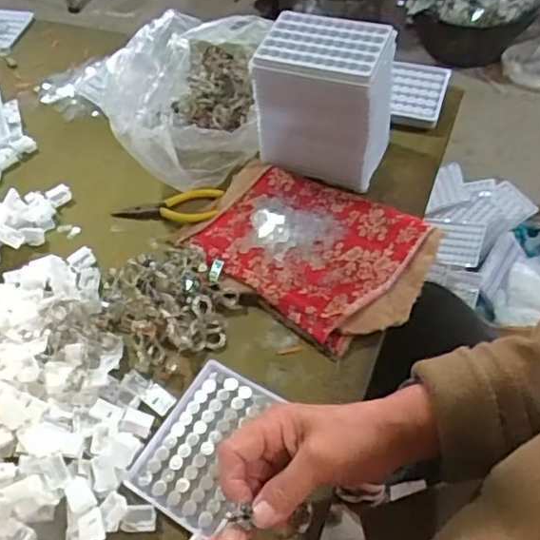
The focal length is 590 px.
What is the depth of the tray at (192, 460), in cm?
50.4
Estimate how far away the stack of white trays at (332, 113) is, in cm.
63.9
